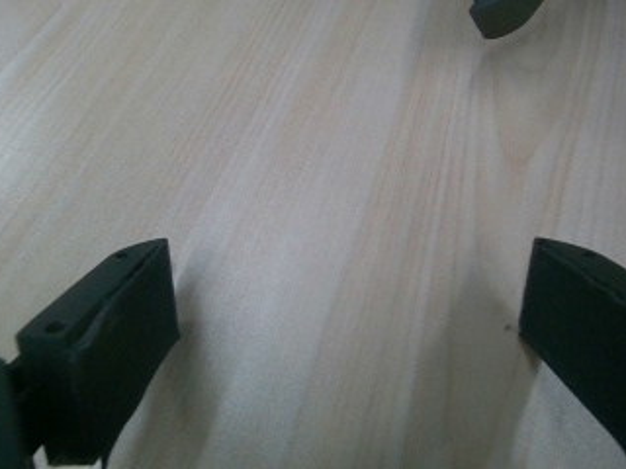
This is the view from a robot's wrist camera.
For the spot at pixel (278, 200) versus the spot at pixel (554, 258), closer to the camera is the spot at pixel (554, 258).
For the spot at pixel (560, 198) versus the spot at pixel (135, 335), closer to the camera is the spot at pixel (135, 335).
For the spot at pixel (329, 432) versus the spot at pixel (308, 57), closer to the camera is the spot at pixel (329, 432).
